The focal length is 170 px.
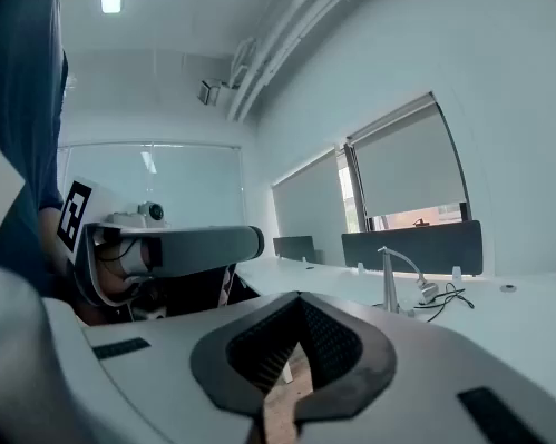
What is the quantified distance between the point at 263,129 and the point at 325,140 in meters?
1.421

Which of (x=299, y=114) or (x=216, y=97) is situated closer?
(x=299, y=114)

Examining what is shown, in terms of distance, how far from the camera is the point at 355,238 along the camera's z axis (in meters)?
1.018

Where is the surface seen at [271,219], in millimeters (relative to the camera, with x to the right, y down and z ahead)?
(-101, -33, 2498)

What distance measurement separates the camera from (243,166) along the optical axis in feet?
7.899

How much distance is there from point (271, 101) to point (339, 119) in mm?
1437

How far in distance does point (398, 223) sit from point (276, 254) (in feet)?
4.710

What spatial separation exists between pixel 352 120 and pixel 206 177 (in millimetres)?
1899

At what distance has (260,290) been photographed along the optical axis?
1.020 meters

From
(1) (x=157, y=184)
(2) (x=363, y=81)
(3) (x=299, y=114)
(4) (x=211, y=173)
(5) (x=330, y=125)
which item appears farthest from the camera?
(4) (x=211, y=173)

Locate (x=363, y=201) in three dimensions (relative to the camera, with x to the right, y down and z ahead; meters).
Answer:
(0.682, -0.158, 1.225)

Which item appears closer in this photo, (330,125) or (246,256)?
(246,256)

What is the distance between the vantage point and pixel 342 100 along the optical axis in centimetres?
110.3

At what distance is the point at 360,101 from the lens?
3.161ft

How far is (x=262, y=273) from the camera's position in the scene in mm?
1459

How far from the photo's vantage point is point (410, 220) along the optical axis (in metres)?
1.140

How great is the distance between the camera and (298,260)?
1.704 m

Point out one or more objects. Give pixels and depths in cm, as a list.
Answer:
- lamp [388, 279]: 43.2 cm
